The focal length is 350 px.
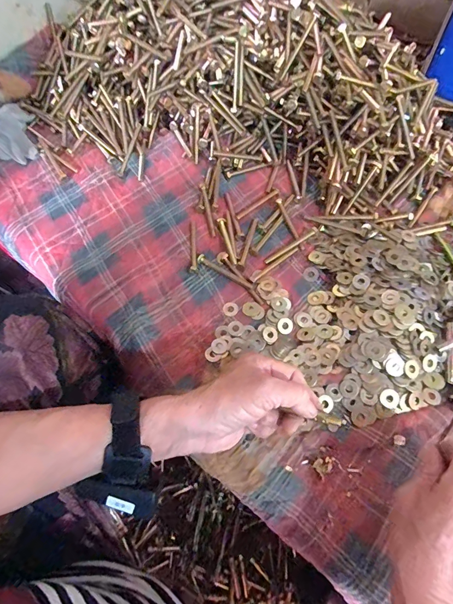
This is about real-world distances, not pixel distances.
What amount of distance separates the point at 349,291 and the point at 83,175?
0.42 meters

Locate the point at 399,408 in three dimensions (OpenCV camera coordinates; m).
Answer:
(0.184, 0.113, 0.374)

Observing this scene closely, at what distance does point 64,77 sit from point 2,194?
0.668 feet

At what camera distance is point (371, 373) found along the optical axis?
0.38 m

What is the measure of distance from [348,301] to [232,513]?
448mm

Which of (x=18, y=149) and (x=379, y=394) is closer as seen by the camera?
(x=379, y=394)

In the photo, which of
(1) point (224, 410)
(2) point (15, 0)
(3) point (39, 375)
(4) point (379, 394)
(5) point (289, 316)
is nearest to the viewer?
(1) point (224, 410)

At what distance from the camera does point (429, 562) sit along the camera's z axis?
25.0 cm

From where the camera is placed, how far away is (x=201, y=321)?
43.7 centimetres

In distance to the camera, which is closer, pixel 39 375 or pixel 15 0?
pixel 39 375

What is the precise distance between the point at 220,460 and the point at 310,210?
0.35 meters

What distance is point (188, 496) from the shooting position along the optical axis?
24.70 inches

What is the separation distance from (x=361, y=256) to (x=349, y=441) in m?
0.22

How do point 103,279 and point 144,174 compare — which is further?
point 144,174

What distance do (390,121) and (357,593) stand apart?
1.771 ft

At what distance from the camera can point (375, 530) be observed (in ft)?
1.08

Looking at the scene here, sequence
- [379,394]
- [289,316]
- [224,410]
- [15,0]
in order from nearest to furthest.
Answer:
[224,410] < [379,394] < [289,316] < [15,0]

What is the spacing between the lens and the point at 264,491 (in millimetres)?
355

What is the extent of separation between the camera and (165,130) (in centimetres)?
57.8

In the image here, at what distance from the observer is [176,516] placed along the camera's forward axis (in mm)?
616

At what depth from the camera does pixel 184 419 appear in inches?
10.99

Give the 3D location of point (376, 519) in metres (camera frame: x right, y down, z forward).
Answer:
(0.142, 0.206, 0.332)

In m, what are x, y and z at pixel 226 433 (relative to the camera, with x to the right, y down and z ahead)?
(0.000, 0.107, 0.288)
